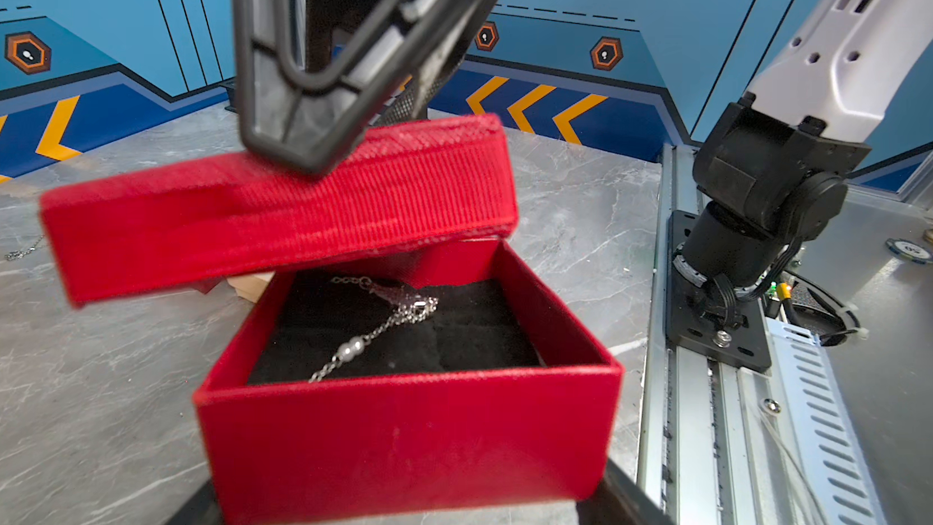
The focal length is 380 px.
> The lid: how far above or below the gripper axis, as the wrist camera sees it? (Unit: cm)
6.3 centimeters up.
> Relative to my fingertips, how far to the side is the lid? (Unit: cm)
2.7 centimeters left to line up with the lid.
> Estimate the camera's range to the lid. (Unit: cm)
6.8 centimeters, roughly.
